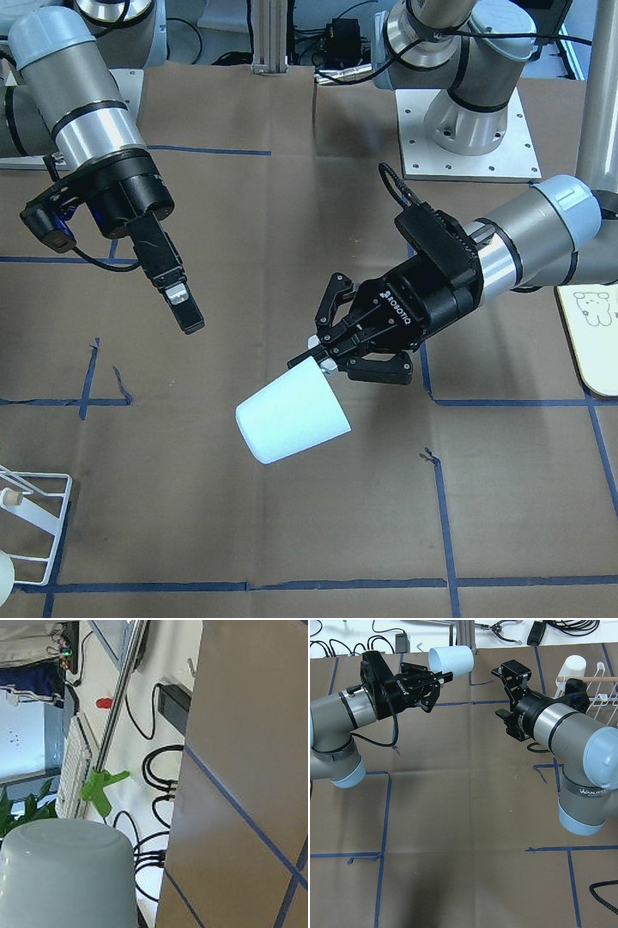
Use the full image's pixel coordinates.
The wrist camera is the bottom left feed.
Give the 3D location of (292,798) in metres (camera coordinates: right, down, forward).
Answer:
(0.138, 0.025, 0.559)

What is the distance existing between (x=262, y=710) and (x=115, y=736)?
0.621 metres

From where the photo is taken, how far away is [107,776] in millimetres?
1068

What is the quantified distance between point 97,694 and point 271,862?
26.69 inches

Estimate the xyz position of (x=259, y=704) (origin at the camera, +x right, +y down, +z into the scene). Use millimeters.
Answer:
(108, -72, 572)

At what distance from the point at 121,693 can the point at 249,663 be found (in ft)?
1.242

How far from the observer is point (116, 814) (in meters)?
1.248

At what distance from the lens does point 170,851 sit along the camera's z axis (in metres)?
0.850

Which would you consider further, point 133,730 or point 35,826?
point 133,730

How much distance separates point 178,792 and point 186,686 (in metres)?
0.173

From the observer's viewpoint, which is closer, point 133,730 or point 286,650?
point 286,650

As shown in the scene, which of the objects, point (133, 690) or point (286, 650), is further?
point (133, 690)

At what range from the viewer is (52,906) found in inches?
8.60

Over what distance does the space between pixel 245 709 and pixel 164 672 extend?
32.8cm

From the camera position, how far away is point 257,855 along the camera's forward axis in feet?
2.100

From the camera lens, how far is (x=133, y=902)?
0.803 ft

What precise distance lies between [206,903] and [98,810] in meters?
0.414

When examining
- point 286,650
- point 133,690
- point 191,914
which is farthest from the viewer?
point 133,690

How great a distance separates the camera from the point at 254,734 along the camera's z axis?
0.592 meters

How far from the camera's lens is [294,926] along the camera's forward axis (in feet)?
1.988

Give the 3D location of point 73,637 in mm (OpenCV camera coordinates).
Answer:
(-181, -308, 1239)

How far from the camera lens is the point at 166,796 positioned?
90.1 centimetres

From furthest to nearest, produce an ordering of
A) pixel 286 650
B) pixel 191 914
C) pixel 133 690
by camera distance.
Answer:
pixel 133 690 > pixel 191 914 > pixel 286 650
